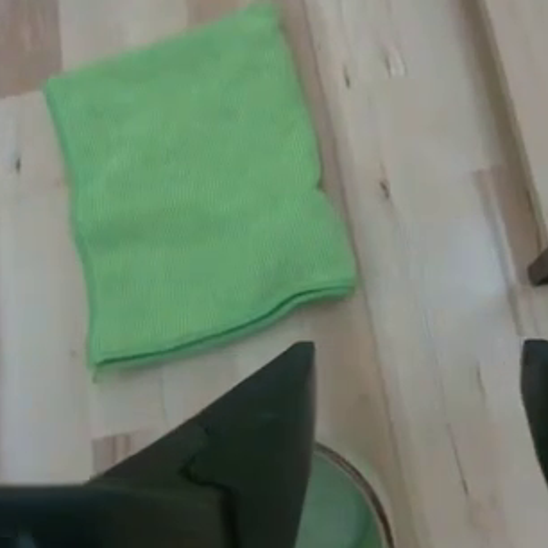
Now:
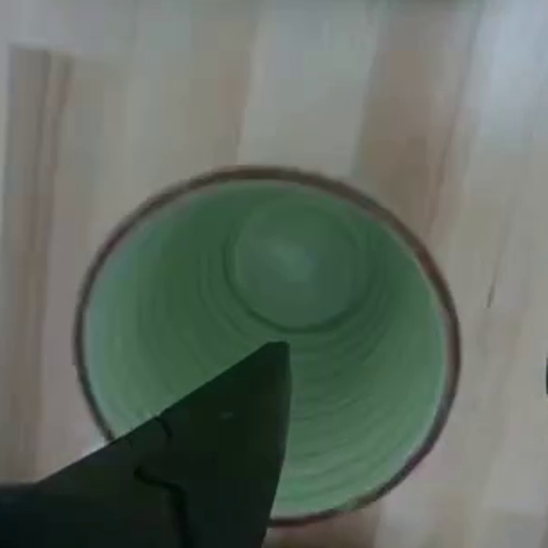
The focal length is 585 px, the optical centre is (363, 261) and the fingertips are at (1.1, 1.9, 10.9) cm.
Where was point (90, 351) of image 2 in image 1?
out of view
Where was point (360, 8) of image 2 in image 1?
[295, 333]
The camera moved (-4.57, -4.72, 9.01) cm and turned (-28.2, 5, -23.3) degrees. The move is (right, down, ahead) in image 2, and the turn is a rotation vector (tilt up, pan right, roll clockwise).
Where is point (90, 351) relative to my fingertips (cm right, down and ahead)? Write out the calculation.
In image 1: out of view, so can't triangulate
Estimated depth ≈ 13.5 cm
Right of the camera = (x − centre x) × depth / focal length = (90 − 363) × 13.5 / 585 = -6.3 cm
Down from the camera = (y − centre y) × depth / focal length = (351 − 261) × 13.5 / 585 = 2.1 cm
Offset = (right, down, depth) − fingertips = (-6.3, 2.1, 13.5) − (1.1, 1.9, 10.9) = (-7.4, 0.2, 2.6) cm
Between the fingers? no
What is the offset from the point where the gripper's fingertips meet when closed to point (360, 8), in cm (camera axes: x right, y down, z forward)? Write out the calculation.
In image 1: (295, 333)
Lens distortion: small
Without the rotation = (295, 333) rotated by (28.2, -5, 23.3) degrees = (273, -7)
Disparity in x = 273 − 360 = -87 px
Pixels from centre = 273 − 363 = -90 px
Depth = (focal length × move right − pixels from centre × move ahead) / disparity = (585 × (-4.57) − (-90) × 9.01) / (-87) = (-2673.45 − (-810.9)) / (-87) = -1862.55 / (-87) = 21.4 cm
Right of the camera = (x − centre x) × depth / focal length = (360 − 363) × 21.4 / 585 = -0.1 cm
Down from the camera = (y − centre y) × depth / focal length = (8 − 261) × 21.4 / 585 = -9.3 cm
Offset = (right, down, depth) − fingertips = (-0.1, -9.3, 21.4) − (1.1, 1.9, 10.9) = (-1.2, -11.2, 10.5) cm
Between the fingers? no
